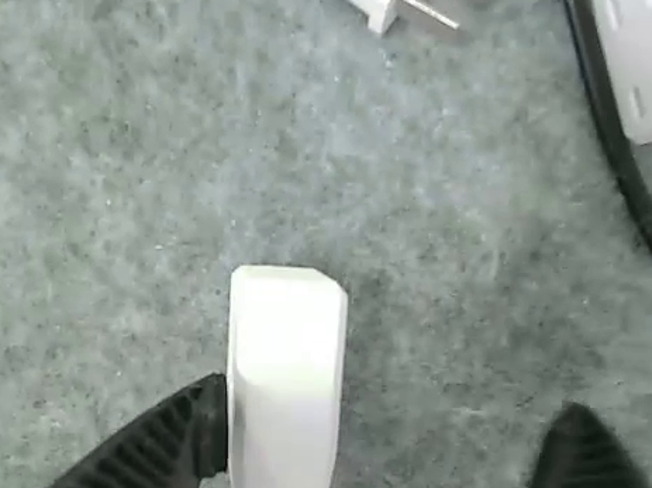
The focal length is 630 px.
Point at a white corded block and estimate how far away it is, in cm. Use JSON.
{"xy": [286, 381], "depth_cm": 12.1}
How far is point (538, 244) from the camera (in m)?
0.158
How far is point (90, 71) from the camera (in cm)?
14.7
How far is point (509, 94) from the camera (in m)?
0.156
